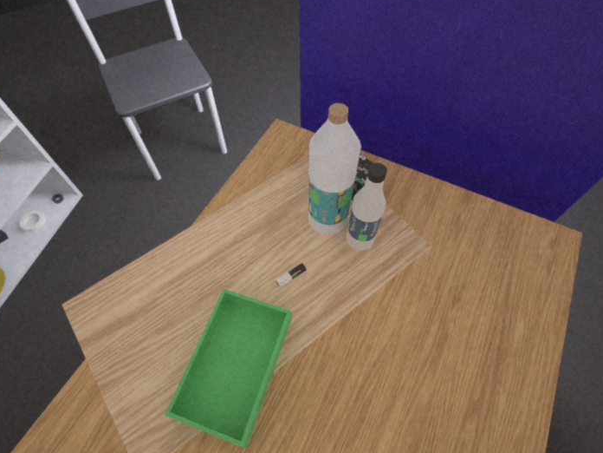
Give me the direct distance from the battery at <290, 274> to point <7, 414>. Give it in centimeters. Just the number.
140.1
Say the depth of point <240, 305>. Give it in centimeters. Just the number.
73.7
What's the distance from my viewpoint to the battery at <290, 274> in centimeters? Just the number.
75.4
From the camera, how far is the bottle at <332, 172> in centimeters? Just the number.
63.9
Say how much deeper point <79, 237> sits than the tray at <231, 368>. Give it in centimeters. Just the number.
111.3
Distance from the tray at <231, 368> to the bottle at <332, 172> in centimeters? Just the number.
39.2
